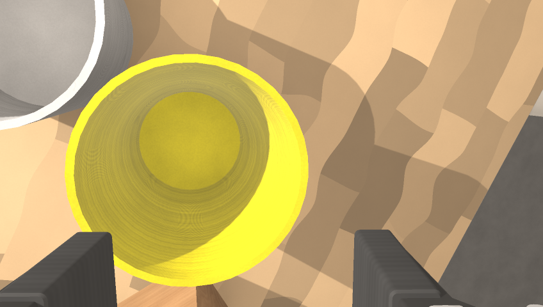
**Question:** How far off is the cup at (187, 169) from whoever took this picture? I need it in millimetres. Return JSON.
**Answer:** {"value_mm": 239}

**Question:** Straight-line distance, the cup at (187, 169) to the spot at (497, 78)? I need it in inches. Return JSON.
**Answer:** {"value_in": 8.3}

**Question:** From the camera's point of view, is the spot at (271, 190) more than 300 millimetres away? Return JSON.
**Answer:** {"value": false}

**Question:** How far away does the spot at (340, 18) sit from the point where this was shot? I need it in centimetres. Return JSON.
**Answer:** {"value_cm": 24.6}

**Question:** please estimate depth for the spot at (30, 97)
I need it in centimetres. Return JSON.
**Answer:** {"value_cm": 21.6}

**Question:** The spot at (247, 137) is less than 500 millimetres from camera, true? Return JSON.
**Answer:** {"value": true}

